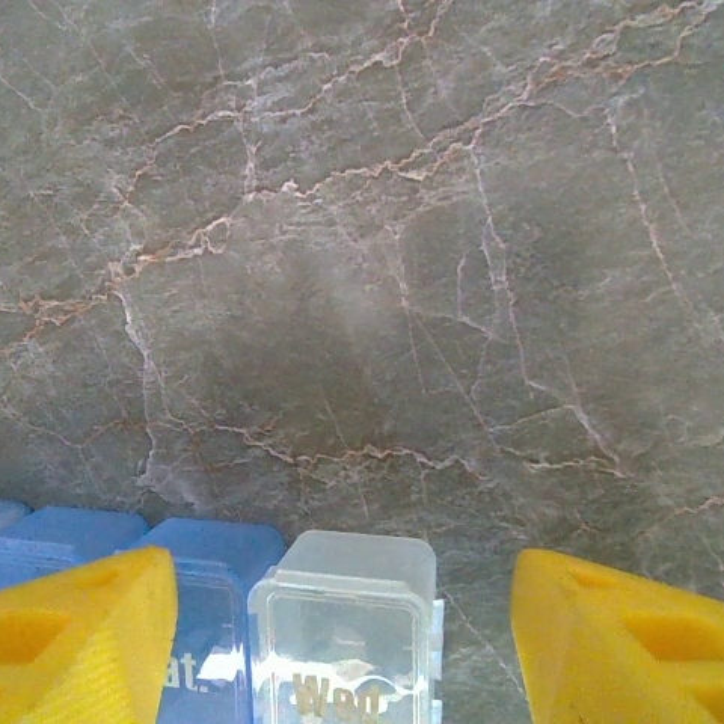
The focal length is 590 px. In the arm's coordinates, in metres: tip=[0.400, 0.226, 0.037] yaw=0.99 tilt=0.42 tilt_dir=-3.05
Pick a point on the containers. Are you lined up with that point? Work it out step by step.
Containers: pixel (208, 605)
Spot straight below the gripper: (344, 578)
Offset right in the picture: about -0.022 m
Offset up in the picture: about -0.006 m
Picture right, in the arm's axes = (cos(yaw), sin(yaw)) = (cos(0.99), sin(0.99)) = (0.549, 0.836)
Picture up, in the arm's axes = (-sin(yaw), cos(yaw)) = (-0.836, 0.549)
Move = offset right * picture right + offset up * picture up = -0.022 * (0.549, 0.836) + (-0.006) * (-0.836, 0.549) = (-0.007, -0.022) m
New position = tip + move = (0.400, 0.226) + (-0.007, -0.022) = (0.393, 0.204) m
Distance to move = sqrt((-0.007)^2 + (-0.022)^2) = 0.023 m
Lined up (within 0.02 m)? 0.023 >= 0.02, so no
